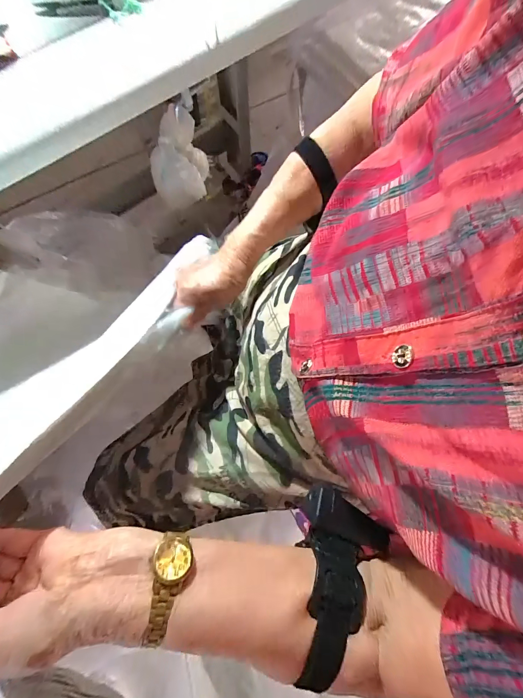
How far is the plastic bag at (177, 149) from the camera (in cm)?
54.7
